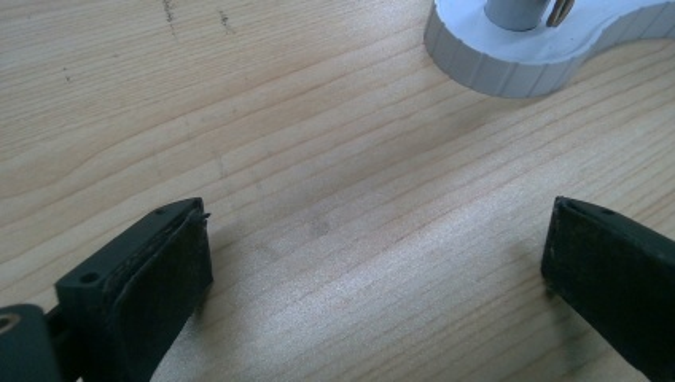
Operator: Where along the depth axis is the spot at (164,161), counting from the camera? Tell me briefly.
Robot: Relative to the camera, the spot at (164,161) sits at a depth of 11.1 centimeters.
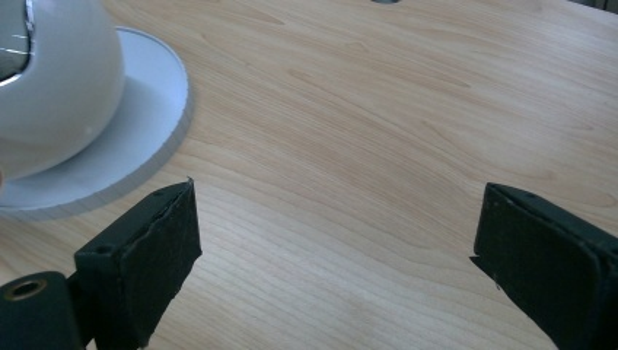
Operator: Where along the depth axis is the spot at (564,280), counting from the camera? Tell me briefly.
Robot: Relative to the camera, the spot at (564,280) sits at a depth of 6.5 centimeters.
